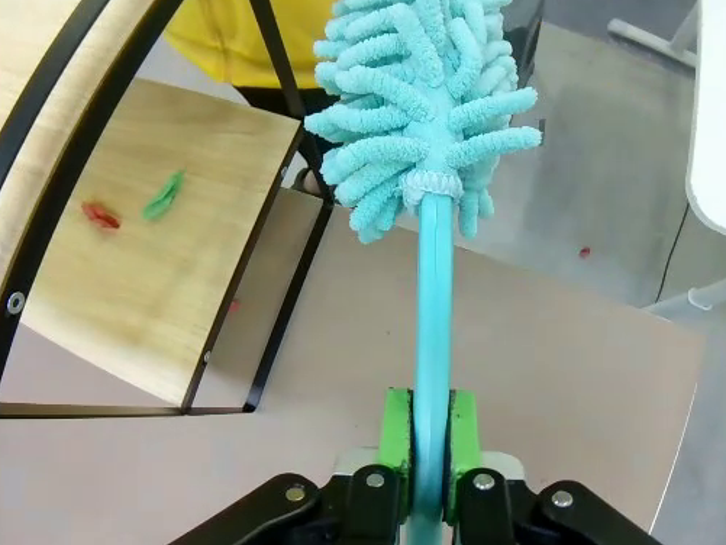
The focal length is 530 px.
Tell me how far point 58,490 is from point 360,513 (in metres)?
0.617

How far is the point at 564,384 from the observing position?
528mm

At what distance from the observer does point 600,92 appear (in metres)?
1.255

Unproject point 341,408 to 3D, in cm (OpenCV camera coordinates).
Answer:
(-2.2, 13.5, 51.8)

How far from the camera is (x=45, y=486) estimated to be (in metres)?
0.539

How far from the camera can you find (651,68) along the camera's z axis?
1.247 m

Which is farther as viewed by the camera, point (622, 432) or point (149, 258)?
point (622, 432)

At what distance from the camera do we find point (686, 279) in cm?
111.9

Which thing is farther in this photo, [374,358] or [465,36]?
[374,358]

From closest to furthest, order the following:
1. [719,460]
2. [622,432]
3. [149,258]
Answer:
[149,258], [622,432], [719,460]

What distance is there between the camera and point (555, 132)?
1248 millimetres

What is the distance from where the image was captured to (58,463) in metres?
0.542

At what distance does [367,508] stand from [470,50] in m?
0.117

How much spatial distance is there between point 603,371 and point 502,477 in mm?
483

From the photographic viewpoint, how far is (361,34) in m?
0.141

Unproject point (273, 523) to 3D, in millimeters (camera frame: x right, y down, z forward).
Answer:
(-17, 47, 90)

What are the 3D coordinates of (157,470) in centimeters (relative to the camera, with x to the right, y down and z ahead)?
(-22.6, 21.6, 52.3)

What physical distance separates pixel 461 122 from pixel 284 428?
44.6cm

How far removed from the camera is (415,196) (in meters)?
0.138

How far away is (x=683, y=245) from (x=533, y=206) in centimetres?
39.6

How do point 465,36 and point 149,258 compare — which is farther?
point 149,258

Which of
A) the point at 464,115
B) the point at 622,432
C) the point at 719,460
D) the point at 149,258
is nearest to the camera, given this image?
the point at 464,115

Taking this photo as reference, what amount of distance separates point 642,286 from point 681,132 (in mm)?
449
